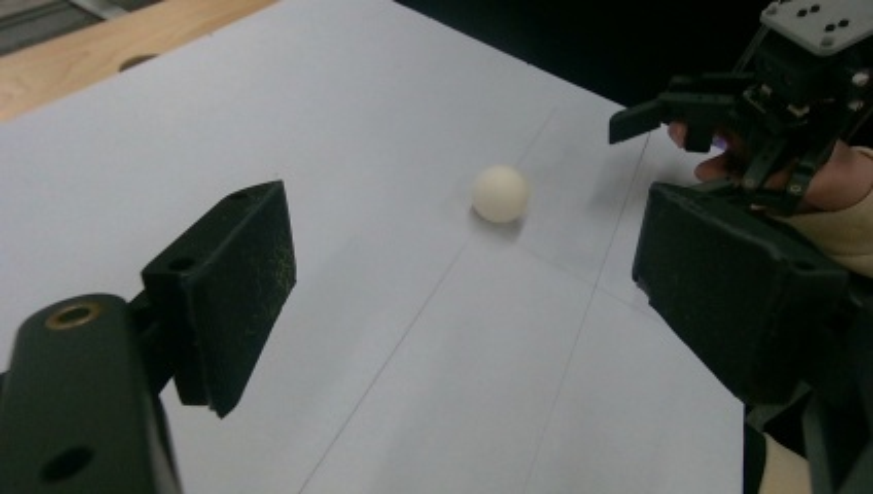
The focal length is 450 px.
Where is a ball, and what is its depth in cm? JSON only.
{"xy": [499, 196], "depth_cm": 30.1}
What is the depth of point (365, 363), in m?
0.241
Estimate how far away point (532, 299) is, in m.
0.292
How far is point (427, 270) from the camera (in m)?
0.289
